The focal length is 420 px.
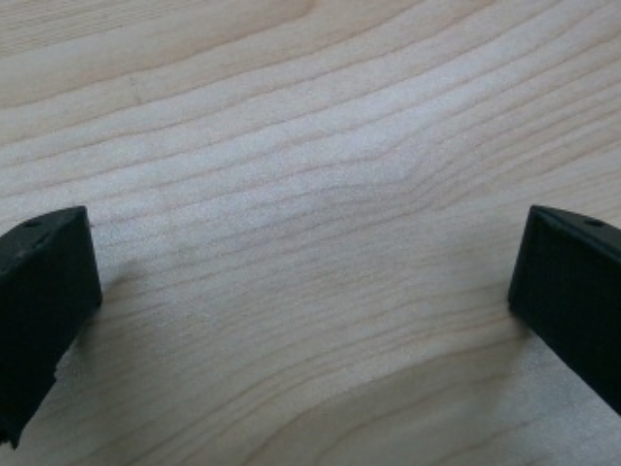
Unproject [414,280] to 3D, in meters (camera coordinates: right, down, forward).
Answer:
(0.024, 0.011, 0.102)

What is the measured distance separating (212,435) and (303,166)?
0.067m

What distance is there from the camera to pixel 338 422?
89 mm

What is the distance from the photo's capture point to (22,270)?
0.060 meters

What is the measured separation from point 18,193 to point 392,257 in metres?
0.095

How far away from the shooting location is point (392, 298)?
10.0 cm

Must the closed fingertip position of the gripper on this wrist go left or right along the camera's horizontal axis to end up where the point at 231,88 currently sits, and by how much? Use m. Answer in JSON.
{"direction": "left", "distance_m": 0.023}

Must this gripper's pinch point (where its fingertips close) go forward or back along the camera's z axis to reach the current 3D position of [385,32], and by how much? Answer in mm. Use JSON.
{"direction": "forward", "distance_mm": 18}

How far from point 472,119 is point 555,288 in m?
0.060

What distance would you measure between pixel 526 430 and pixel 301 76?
0.103 m

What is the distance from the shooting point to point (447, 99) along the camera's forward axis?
0.122 meters

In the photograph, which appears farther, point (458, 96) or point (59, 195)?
point (458, 96)

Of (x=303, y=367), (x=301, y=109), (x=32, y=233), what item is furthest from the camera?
(x=301, y=109)

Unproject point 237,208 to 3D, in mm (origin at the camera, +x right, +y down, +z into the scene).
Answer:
(-18, -6, 104)

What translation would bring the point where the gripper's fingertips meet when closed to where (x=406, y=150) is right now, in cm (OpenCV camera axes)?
(2.5, -2.4, 0.3)

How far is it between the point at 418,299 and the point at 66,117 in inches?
4.04

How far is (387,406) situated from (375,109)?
76 millimetres

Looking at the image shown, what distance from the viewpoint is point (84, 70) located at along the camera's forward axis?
0.377 ft

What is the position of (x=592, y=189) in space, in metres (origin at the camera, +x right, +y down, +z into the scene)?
(0.073, -0.011, 0.116)

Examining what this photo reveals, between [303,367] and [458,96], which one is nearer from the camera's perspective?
[303,367]

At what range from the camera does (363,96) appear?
120 millimetres

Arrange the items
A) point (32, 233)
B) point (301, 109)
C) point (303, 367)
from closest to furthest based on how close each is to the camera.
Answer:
1. point (32, 233)
2. point (303, 367)
3. point (301, 109)

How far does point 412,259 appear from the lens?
0.340 feet

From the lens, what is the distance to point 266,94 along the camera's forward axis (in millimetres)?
118

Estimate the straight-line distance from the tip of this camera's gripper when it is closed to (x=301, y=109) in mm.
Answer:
36

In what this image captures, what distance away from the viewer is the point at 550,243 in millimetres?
78

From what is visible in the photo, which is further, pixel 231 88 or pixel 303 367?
pixel 231 88
